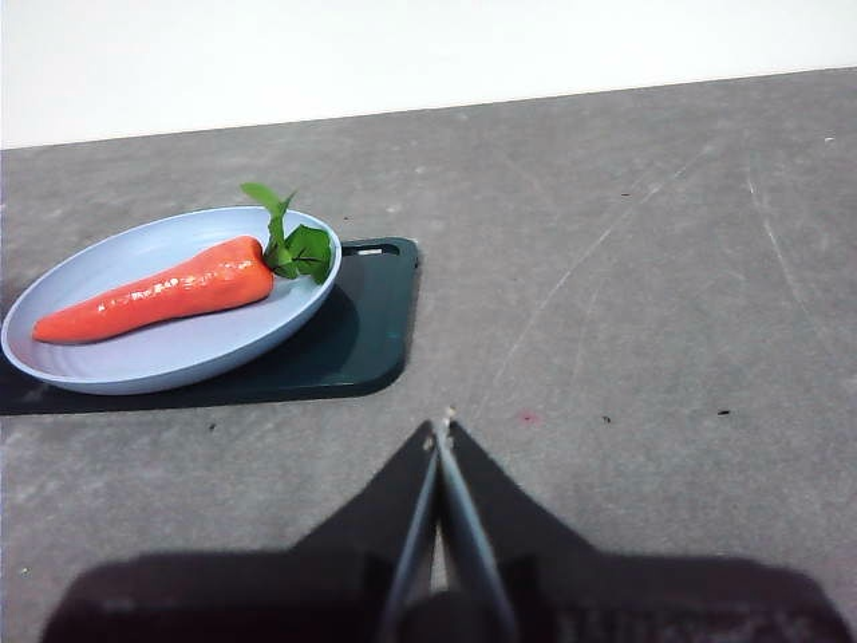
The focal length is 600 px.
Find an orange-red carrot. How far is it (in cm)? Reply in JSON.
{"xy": [224, 277], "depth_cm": 36.0}
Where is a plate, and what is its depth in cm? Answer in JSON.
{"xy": [147, 355], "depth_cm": 35.2}
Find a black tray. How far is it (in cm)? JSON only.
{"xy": [350, 351], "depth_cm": 33.9}
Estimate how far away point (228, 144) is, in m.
0.698
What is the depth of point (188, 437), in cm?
30.4
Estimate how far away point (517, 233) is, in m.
0.442
